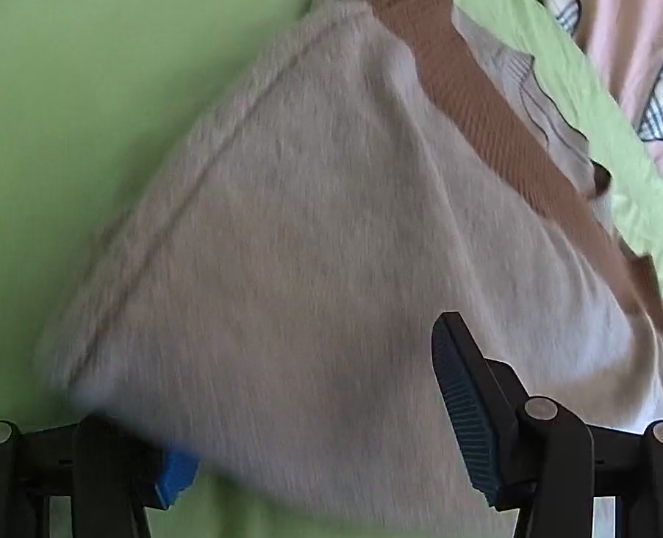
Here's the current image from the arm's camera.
[INFO] depth reading for the sweater seen at column 311, row 210 (mm): 128
[INFO] the spot at pixel column 392, row 56 camera distance (mm): 165
[INFO] the sweater seen at column 311, row 210 to the spot at pixel column 397, row 458 dist (mm): 75
[INFO] the spot at pixel column 165, row 187 depth from viewpoint (mm): 106
